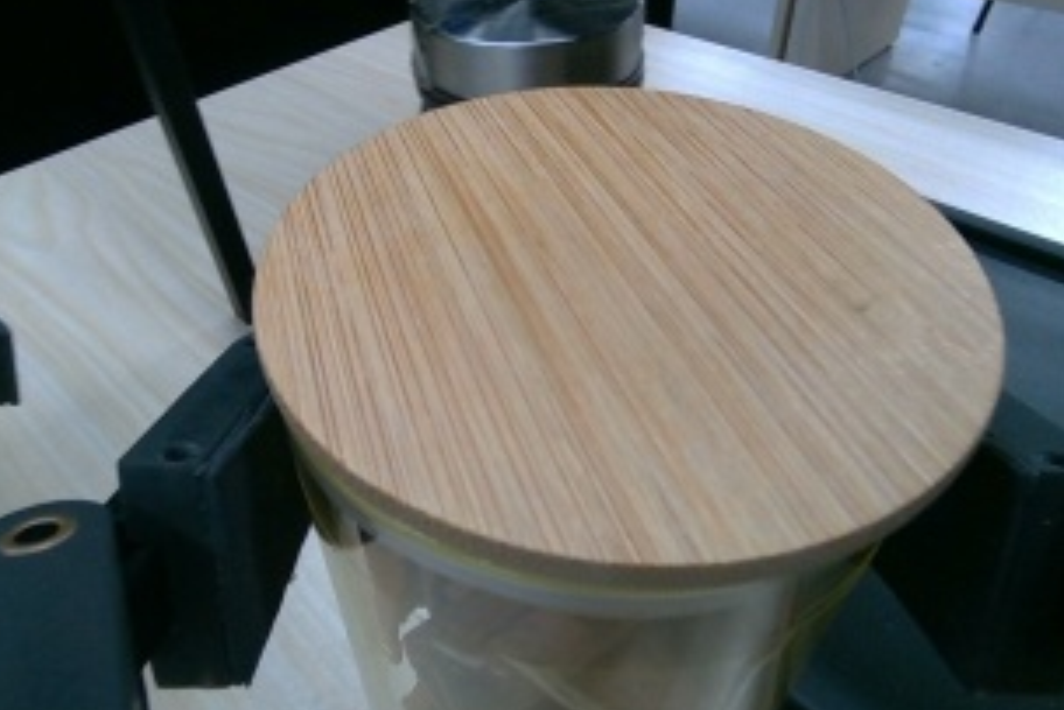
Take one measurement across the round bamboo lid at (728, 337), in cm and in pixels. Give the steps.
Real size ≈ 6.6 cm
Endpoints: (260, 337), (999, 337)
Size in pixels = 999 − 260 = 739 px
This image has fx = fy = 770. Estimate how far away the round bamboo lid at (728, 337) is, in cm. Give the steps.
Distance = focal length × real size ÷ size in pixels = 770 × 6.6 ÷ 739 = 6.9 cm
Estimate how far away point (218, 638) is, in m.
0.071
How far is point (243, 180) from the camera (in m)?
0.353
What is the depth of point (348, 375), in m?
0.064
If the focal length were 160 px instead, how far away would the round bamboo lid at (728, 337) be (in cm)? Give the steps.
Distance = focal length × real size ÷ size in pixels = 160 × 6.6 ÷ 739 = 1.4 cm
